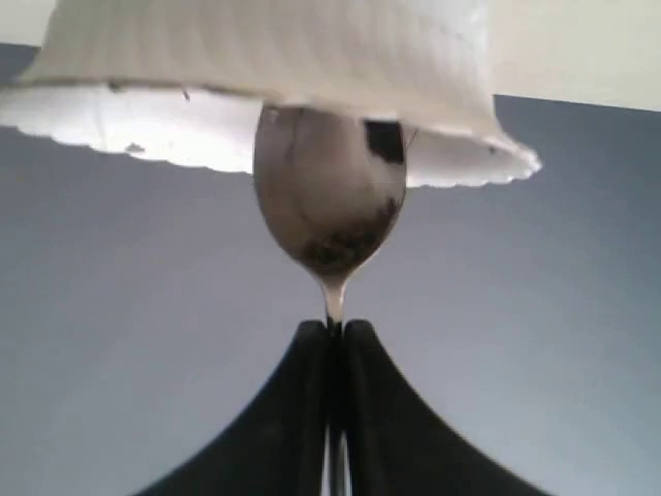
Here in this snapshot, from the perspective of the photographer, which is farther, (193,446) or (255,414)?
(193,446)

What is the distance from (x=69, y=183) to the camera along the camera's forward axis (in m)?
0.626

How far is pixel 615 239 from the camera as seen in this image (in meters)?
0.677

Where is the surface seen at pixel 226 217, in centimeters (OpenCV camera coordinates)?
(-12.9, -0.9, 64.3)

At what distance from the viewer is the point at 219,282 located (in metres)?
0.640

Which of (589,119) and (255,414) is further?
(589,119)

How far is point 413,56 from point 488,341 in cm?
61.9

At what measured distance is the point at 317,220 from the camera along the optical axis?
10.7 cm

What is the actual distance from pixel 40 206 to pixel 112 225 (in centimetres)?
8.5

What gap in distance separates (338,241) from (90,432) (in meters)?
0.636

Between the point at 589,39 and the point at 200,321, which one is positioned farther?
the point at 200,321

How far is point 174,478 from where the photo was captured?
0.061 metres

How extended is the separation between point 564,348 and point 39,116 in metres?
0.685

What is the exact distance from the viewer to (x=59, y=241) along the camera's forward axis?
2.046 feet

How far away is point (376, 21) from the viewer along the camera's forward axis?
97 millimetres

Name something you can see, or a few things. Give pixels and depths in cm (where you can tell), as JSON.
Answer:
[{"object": "pot", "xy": [279, 72]}, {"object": "silver spoon", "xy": [327, 202], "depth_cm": 10.6}]

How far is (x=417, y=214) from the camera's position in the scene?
65.9 cm

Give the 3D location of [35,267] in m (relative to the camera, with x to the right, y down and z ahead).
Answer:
(-0.353, 0.051, 0.619)
